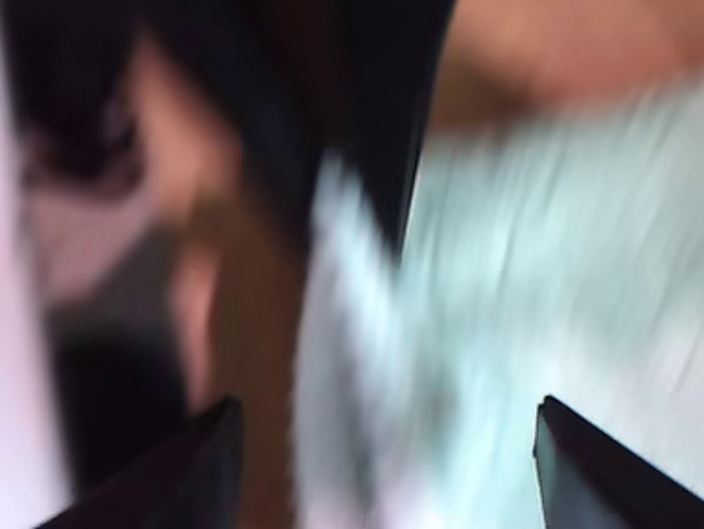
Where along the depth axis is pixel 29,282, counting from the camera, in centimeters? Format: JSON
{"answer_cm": 22.3}
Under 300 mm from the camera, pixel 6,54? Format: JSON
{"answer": true}
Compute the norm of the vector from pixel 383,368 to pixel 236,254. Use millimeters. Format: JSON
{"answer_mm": 109}
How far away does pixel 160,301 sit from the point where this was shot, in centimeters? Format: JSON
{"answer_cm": 22.4}
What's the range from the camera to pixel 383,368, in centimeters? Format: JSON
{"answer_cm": 12.8}
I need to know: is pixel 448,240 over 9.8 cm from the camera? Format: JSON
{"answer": true}
